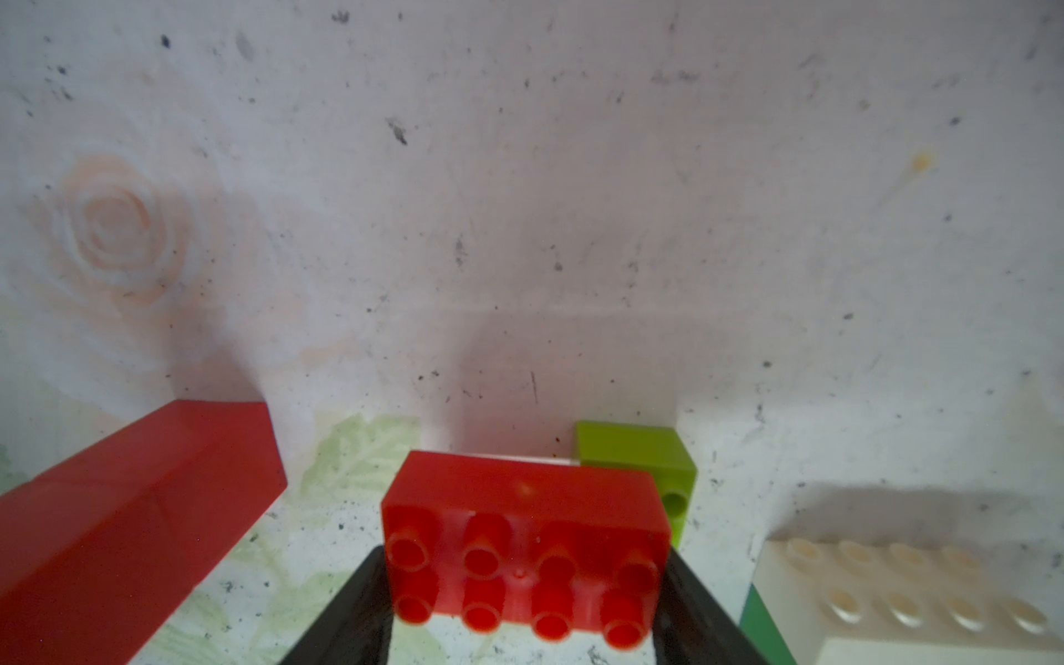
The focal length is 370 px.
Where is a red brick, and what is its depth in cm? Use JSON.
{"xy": [521, 512], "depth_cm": 8.0}
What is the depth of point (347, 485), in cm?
13.4
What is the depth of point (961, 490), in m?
0.12
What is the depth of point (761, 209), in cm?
9.6
